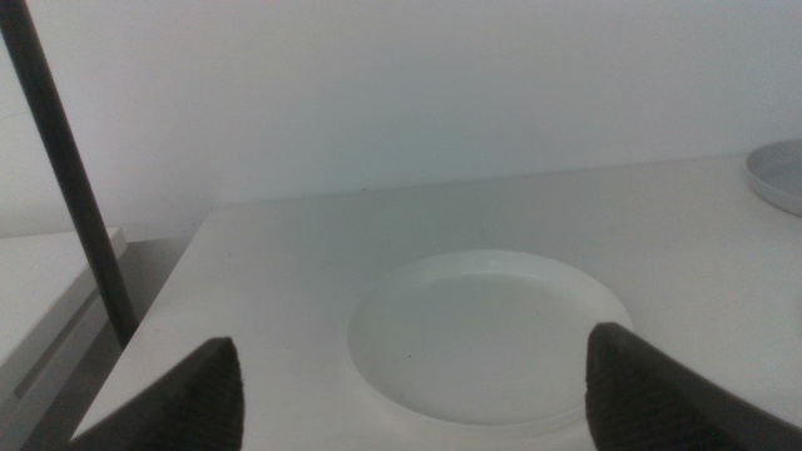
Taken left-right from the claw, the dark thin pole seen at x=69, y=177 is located 0.239 m left.
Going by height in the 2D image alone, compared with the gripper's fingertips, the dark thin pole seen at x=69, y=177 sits higher.
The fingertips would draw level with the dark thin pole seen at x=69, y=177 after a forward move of 0.294 m.
